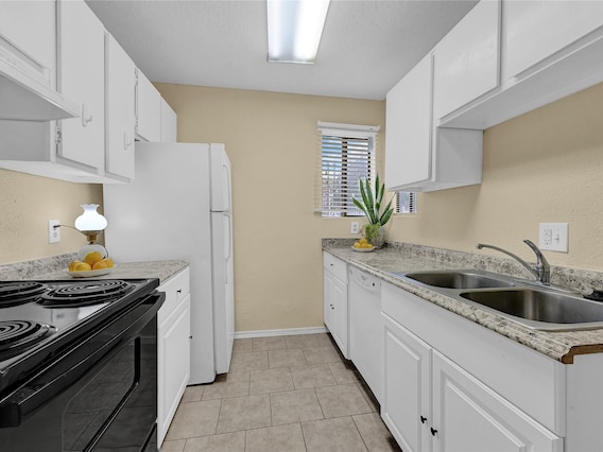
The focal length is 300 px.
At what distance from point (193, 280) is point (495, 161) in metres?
2.08

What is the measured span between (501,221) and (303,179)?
6.23 feet

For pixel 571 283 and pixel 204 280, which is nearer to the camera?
pixel 571 283

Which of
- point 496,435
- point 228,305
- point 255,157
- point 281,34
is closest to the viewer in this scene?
point 496,435

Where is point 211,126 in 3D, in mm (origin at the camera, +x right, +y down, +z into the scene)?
(-862, -962, 2924)

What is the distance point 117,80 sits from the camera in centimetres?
170

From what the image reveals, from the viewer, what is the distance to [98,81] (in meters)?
1.49

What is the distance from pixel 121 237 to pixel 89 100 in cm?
97

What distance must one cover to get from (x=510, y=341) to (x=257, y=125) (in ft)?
9.04

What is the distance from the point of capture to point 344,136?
3.15 m

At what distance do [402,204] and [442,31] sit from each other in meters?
1.36

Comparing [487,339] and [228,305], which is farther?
[228,305]

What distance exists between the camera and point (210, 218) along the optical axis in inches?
85.9

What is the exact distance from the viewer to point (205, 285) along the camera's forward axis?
2182 mm

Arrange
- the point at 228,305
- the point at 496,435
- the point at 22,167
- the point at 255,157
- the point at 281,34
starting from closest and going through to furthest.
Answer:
the point at 496,435
the point at 22,167
the point at 281,34
the point at 228,305
the point at 255,157

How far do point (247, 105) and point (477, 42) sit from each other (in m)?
2.15

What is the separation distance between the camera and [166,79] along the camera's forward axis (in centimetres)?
277

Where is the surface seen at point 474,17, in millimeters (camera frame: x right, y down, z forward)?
(779, -940, 1312)

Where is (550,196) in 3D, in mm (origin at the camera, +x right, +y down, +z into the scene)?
(1124, -132, 1300)

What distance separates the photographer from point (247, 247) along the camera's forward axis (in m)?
2.99

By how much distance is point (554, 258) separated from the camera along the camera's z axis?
127 cm

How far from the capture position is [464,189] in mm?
1889
